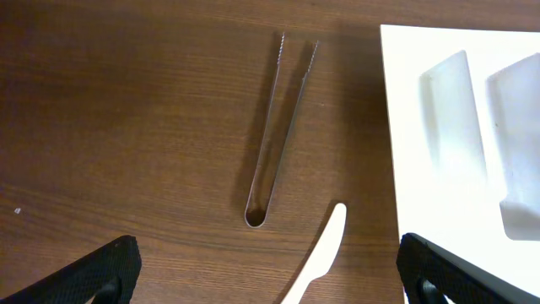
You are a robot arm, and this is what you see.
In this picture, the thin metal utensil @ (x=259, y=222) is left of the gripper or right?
left
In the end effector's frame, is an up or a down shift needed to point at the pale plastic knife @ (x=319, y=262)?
down
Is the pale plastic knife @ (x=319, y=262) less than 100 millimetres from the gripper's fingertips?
no
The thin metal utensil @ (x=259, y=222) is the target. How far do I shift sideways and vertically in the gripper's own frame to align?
12 millimetres left, 118 millimetres down
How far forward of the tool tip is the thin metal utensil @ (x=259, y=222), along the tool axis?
152 millimetres
